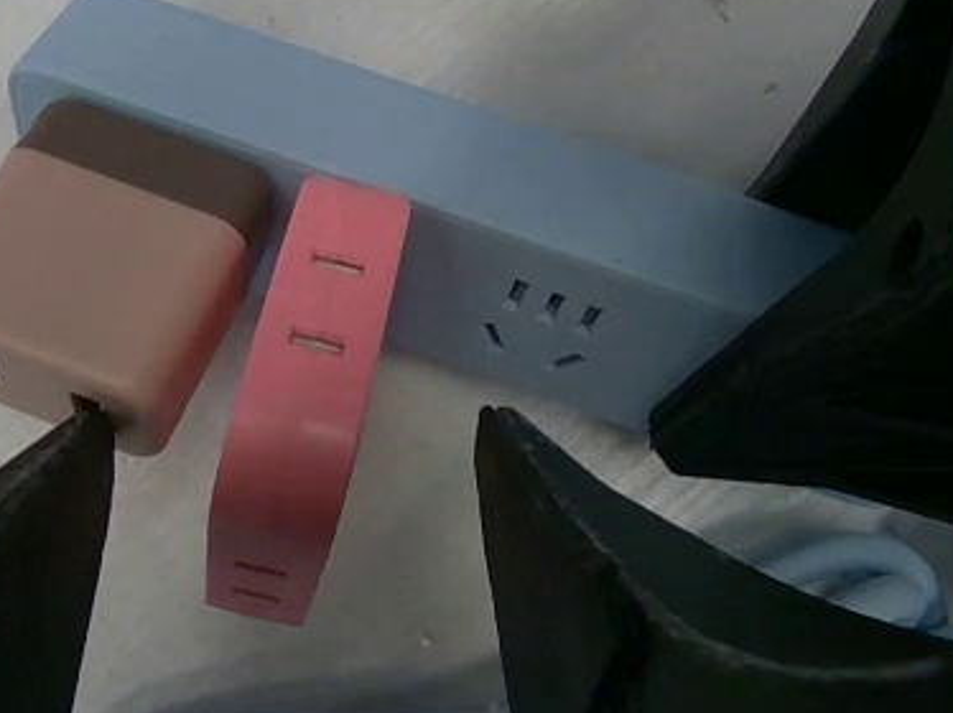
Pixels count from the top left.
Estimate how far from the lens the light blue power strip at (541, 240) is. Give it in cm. 15.5 cm
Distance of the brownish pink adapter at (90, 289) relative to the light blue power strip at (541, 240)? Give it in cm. 6.9 cm
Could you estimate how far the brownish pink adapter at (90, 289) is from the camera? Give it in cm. 14.3 cm
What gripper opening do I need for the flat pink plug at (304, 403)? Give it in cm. 1.6 cm
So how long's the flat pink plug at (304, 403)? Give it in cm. 6.8 cm
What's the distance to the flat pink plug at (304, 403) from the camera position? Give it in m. 0.125 m
